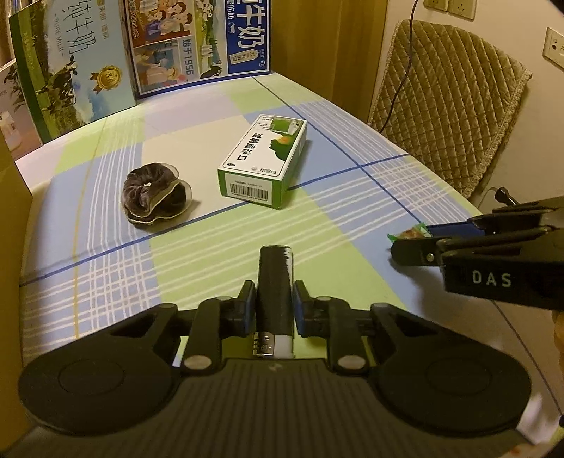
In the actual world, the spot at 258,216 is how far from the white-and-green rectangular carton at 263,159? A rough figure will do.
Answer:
50 millimetres
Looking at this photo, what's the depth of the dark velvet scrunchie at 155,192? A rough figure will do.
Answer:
186 millimetres
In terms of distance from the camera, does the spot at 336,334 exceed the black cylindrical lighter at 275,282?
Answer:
no
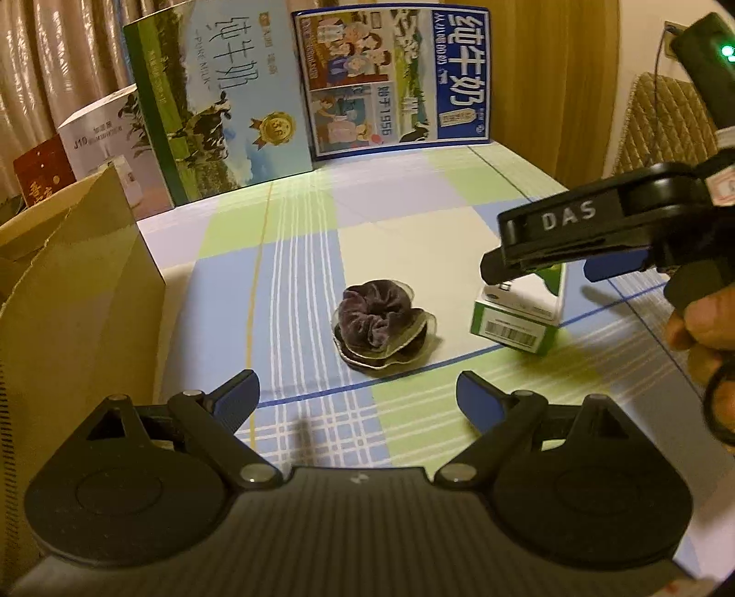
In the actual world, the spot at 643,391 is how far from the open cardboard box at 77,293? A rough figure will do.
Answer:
349 millimetres
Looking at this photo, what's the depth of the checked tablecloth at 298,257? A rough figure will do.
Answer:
304 millimetres
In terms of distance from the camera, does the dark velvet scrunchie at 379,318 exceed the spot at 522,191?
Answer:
no
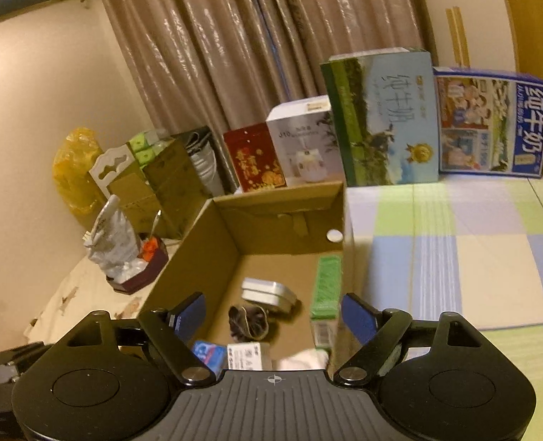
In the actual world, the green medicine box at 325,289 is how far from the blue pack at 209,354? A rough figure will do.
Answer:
168 millimetres
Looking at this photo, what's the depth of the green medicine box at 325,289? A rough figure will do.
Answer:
274 millimetres
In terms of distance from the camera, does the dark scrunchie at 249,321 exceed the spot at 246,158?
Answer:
no
